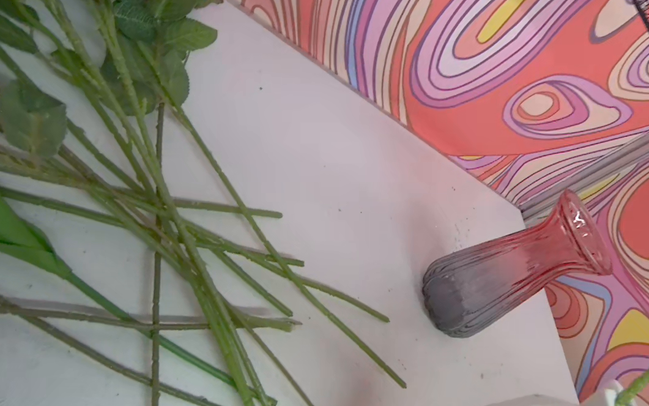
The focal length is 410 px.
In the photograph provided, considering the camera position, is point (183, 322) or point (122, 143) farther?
point (122, 143)

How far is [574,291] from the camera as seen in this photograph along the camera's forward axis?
2.589ft

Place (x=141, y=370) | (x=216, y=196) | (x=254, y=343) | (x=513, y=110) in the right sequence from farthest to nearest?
(x=513, y=110), (x=216, y=196), (x=254, y=343), (x=141, y=370)

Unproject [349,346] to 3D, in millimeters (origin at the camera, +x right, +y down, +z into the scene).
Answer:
(28, 133, 412)

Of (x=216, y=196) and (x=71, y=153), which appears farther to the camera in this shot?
(x=216, y=196)

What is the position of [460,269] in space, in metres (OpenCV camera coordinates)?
(0.169, 0.077, 0.481)

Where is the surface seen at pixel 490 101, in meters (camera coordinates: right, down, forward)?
(0.304, -0.173, 0.702)

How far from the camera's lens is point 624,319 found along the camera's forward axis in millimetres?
688

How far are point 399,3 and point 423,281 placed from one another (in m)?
0.365

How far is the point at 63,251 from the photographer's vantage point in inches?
12.29

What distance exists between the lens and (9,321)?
28.0cm

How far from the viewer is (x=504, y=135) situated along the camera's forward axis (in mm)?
763

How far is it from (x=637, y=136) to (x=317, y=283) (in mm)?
771

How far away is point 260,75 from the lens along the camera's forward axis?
51.7cm

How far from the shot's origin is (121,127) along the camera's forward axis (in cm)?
37.8

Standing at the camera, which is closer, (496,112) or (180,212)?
(180,212)

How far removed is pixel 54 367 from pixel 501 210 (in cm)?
75.9

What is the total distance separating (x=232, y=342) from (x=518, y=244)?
12.23 inches

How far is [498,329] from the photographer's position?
600 mm

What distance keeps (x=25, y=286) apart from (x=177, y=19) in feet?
0.799

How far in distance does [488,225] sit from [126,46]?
614 mm

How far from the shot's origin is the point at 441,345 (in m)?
0.499

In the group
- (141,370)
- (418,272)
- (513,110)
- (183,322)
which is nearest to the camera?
(141,370)
